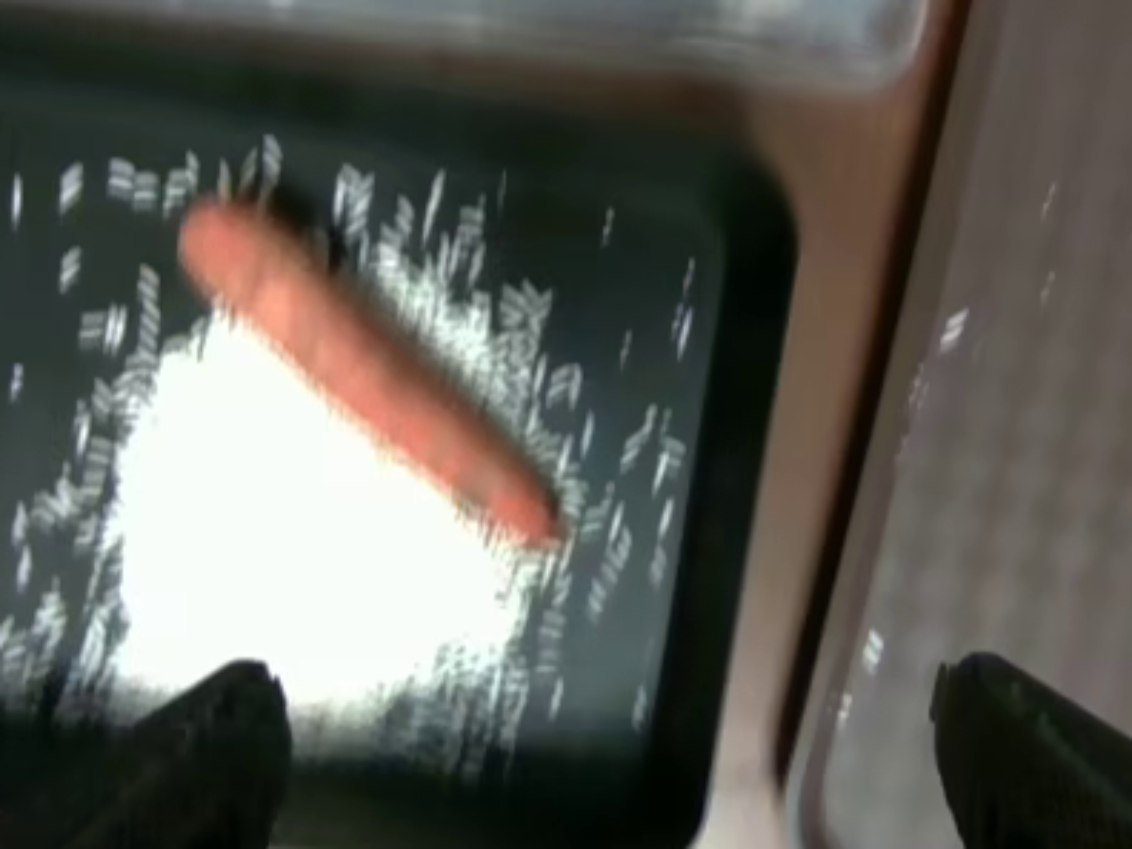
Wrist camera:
When the carrot is dragged toward the photo's centre, which side of it leads, right or left? right
If you push the carrot toward the centre of the photo, on which side of it are you, right or left? left
